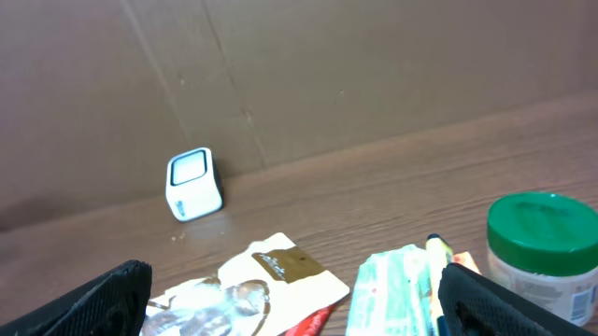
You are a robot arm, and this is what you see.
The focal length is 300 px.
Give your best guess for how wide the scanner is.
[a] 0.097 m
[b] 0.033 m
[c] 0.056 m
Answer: a
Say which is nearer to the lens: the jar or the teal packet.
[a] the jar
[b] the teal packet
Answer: a
